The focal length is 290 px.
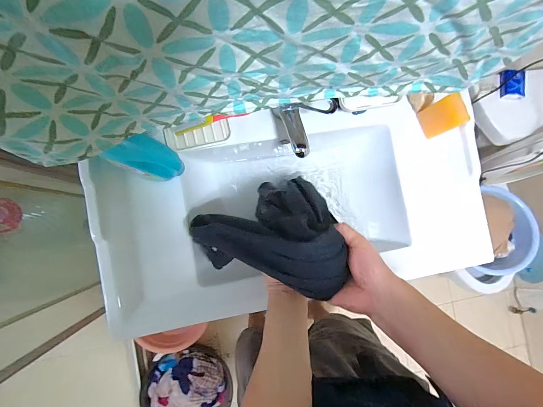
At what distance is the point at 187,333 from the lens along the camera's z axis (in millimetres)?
1239

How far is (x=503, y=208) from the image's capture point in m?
1.135

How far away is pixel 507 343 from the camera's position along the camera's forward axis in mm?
1577

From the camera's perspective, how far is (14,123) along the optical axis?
23.2 centimetres

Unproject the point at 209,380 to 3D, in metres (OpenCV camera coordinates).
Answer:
(-0.262, 0.755, 1.236)

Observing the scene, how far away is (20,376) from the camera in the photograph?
1.235 metres

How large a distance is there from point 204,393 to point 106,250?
0.988 metres

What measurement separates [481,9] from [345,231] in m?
0.274

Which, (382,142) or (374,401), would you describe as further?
(382,142)

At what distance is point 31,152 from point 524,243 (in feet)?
4.784

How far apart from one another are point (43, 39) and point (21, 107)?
8.5 centimetres

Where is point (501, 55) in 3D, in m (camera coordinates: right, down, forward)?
(0.223, -0.144, 0.283)

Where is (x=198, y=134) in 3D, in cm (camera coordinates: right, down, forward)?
(-15.1, -14.4, 60.5)

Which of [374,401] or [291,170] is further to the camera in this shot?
[291,170]

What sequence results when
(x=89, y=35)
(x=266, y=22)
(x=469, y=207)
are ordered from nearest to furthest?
1. (x=89, y=35)
2. (x=266, y=22)
3. (x=469, y=207)

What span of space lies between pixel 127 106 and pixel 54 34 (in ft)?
0.364

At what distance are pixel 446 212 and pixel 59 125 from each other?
0.749 metres

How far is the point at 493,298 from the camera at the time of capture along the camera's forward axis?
1600 mm

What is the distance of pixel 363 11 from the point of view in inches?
7.91

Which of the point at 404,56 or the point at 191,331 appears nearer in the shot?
the point at 404,56

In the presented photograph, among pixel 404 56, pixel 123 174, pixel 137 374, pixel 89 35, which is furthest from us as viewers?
pixel 137 374

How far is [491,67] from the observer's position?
0.983 feet

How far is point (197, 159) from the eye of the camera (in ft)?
2.216
